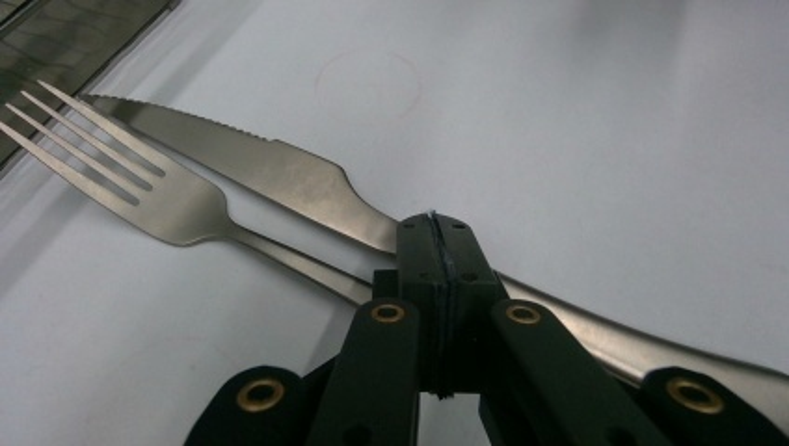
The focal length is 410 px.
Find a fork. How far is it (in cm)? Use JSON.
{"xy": [168, 199], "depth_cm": 12.7}
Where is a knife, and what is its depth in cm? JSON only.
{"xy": [285, 173], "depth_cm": 13.0}
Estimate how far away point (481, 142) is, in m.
0.140
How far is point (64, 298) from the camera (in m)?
0.114
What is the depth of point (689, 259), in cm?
11.9
